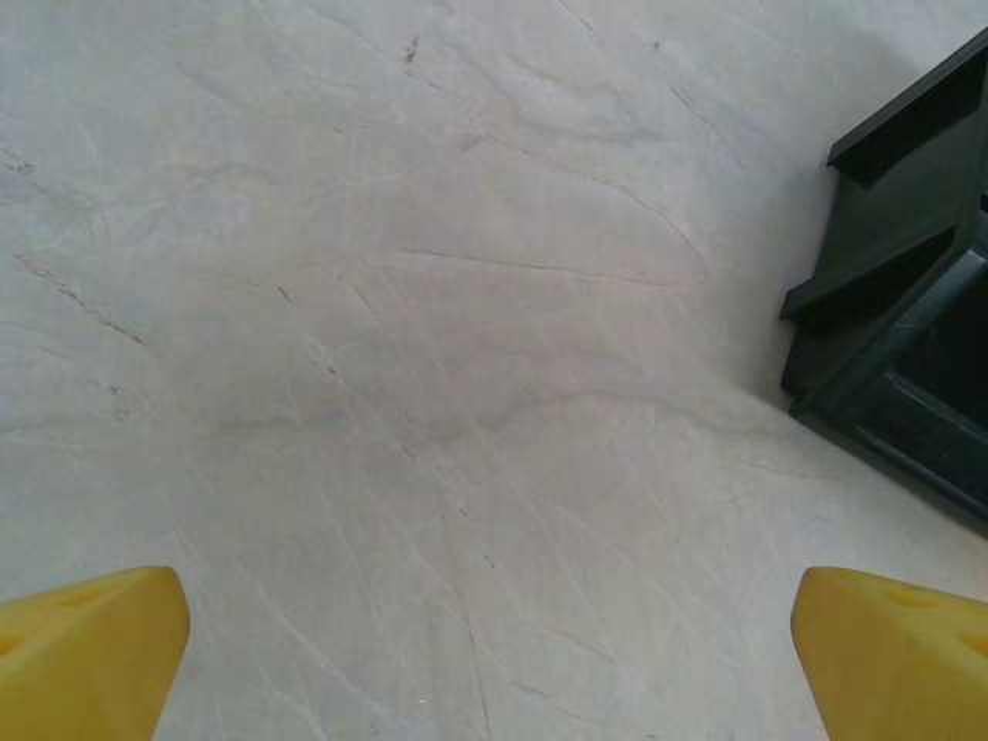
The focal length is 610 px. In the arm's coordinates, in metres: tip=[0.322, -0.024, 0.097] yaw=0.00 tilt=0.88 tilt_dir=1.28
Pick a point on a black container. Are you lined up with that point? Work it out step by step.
Black container: pixel (886, 369)
Spot straight below the gripper: (391, 604)
Error right in the picture ≈ 0.133 m
Error up in the picture ≈ 0.064 m
Picture right, in the arm's axes = (cos(yaw), sin(yaw)) = (cos(0.00), sin(0.00)) = (1.000, 0.000)
Picture up, in the arm's axes = (-sin(yaw), cos(yaw)) = (0.000, 1.000)
Move = error right * picture right + error up * picture up = 0.133 * (1.000, 0.000) + 0.064 * (0.000, 1.000) = (0.133, 0.064) m
Goal = tip + move = (0.322, -0.024) + (0.133, 0.064) = (0.455, 0.040) m
Distance to move = sqrt(0.133^2 + 0.064^2) = 0.148 m
Lined up (within 0.02 m)? 0.148 >= 0.02, so no
